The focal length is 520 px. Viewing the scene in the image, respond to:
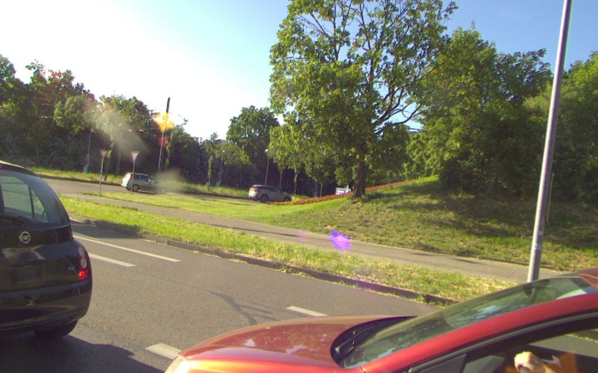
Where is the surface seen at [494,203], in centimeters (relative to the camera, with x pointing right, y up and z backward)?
(738, -65, -2098)

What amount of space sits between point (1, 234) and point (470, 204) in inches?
781

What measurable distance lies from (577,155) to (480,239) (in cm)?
549

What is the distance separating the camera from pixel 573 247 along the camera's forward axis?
55.2 feet

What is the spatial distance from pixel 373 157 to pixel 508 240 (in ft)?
19.3

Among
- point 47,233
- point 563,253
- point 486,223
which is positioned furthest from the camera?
point 486,223

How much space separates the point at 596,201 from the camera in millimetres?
19385

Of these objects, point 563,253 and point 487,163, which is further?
point 487,163

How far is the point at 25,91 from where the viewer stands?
68974 mm

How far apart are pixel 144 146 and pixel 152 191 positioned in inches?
1405

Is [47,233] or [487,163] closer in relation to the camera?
[47,233]

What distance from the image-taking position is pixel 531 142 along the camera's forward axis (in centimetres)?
2155

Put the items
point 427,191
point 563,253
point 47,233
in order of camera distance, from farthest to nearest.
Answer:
point 427,191 > point 563,253 > point 47,233

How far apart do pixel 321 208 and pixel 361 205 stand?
2.18m

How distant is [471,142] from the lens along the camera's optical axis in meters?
23.8

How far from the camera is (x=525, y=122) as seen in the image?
21377 millimetres

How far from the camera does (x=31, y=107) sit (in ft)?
224

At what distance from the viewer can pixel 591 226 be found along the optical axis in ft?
59.9

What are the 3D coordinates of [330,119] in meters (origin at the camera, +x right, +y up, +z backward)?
(1.19, 2.54, -20.70)

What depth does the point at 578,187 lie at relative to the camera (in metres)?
19.6

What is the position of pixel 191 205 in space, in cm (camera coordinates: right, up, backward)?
(-673, -113, -3166)

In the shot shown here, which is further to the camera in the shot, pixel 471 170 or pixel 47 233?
pixel 471 170

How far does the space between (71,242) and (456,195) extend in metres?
20.1
